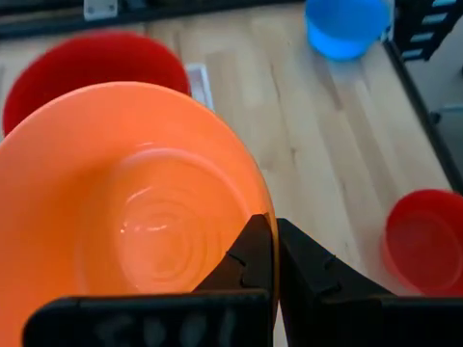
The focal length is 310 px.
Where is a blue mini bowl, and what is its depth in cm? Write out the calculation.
Position in the image: (347, 23)
Endpoints: (307, 30), (383, 30)
Size in pixels = 383 − 307 = 76 px
Real size ≈ 10.7 cm
Distance from the camera = focal length × real size / size in pixels = 310 × 10.7 / 76 = 43.6 cm
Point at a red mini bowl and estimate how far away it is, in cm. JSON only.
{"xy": [442, 247], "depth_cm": 35.8}
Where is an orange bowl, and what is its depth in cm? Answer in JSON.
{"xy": [119, 194], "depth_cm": 14.7}
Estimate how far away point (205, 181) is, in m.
0.14
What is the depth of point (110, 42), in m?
0.23
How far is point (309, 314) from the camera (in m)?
0.07
